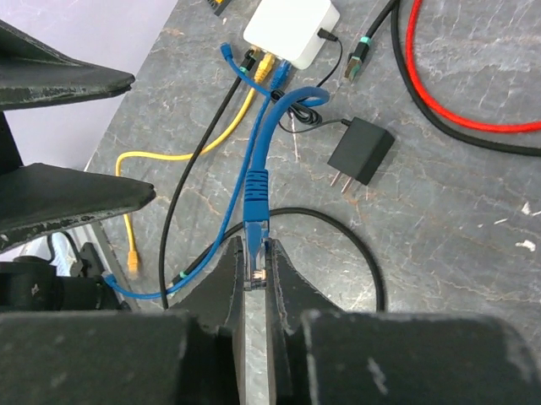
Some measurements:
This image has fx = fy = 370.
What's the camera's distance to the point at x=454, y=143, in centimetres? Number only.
29.3
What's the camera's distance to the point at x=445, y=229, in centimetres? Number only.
28.3
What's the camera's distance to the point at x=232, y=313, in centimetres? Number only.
7.5
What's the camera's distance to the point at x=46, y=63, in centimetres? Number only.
13.0
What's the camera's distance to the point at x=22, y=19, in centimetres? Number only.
53.3
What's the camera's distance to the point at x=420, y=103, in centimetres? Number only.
31.1
